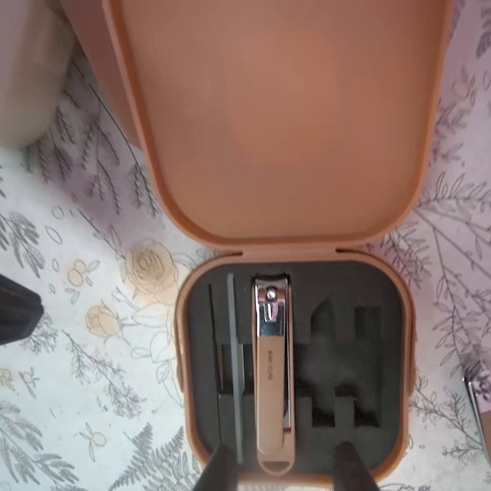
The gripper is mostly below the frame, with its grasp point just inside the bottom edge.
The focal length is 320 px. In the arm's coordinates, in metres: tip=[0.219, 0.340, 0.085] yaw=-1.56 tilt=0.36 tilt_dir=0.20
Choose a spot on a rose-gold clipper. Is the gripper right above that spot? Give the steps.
Rose-gold clipper: pixel (274, 375)
Spot straight below the gripper: (294, 381)
Error right in the picture: about -0.010 m
Error up in the picture: about 0.004 m
Picture right, in the arm's axes = (cos(yaw), sin(yaw)) = (cos(-1.56), sin(-1.56)) = (0.011, -1.000)
Picture up, in the arm's axes = (-sin(yaw), cos(yaw)) = (1.000, 0.011)
Move = error right * picture right + error up * picture up = -0.010 * (0.011, -1.000) + 0.004 * (1.000, 0.011) = (0.004, 0.010) m
New position = tip + move = (0.219, 0.340) + (0.004, 0.010) = (0.223, 0.350) m
Distance to move = sqrt(0.004^2 + 0.010^2) = 0.011 m
Lined up (within 0.02 m)? 0.011 < 0.02, so yes
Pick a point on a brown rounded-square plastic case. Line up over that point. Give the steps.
Brown rounded-square plastic case: pixel (283, 99)
Spot straight below the gripper: (294, 381)
Error right in the picture: about -0.004 m
Error up in the picture: about 0.112 m
Picture right, in the arm's axes = (cos(yaw), sin(yaw)) = (cos(-1.56), sin(-1.56)) = (0.011, -1.000)
Picture up, in the arm's axes = (-sin(yaw), cos(yaw)) = (1.000, 0.011)
Move = error right * picture right + error up * picture up = -0.004 * (0.011, -1.000) + 0.112 * (1.000, 0.011) = (0.112, 0.005) m
New position = tip + move = (0.219, 0.340) + (0.112, 0.005) = (0.331, 0.345) m
Distance to move = sqrt(0.112^2 + 0.005^2) = 0.112 m
Already lined up (within 0.02 m)? 0.112 >= 0.02, so no
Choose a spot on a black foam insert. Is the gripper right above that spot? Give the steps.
Black foam insert: pixel (347, 307)
Spot straight below the gripper: (294, 381)
Error right in the picture: about 0.024 m
Error up in the picture: about 0.035 m
Picture right, in the arm's axes = (cos(yaw), sin(yaw)) = (cos(-1.56), sin(-1.56)) = (0.011, -1.000)
Picture up, in the arm's axes = (-sin(yaw), cos(yaw)) = (1.000, 0.011)
Move = error right * picture right + error up * picture up = 0.024 * (0.011, -1.000) + 0.035 * (1.000, 0.011) = (0.035, -0.024) m
New position = tip + move = (0.219, 0.340) + (0.035, -0.024) = (0.254, 0.316) m
Distance to move = sqrt(0.035^2 + (-0.024)^2) = 0.042 m
Lined up (within 0.02 m)? 0.042 >= 0.02, so no
